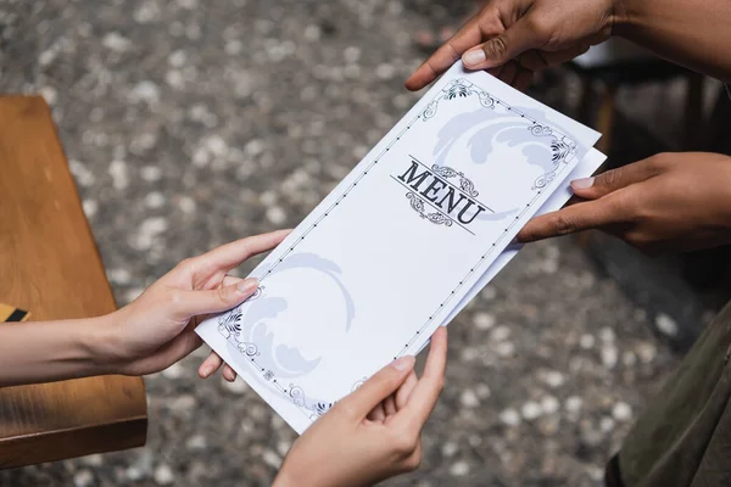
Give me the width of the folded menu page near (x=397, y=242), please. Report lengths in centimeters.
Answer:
10.8 centimeters
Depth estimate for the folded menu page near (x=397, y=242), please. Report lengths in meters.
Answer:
0.780 meters
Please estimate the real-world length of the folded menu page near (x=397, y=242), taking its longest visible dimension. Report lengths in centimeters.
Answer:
26.0 centimeters
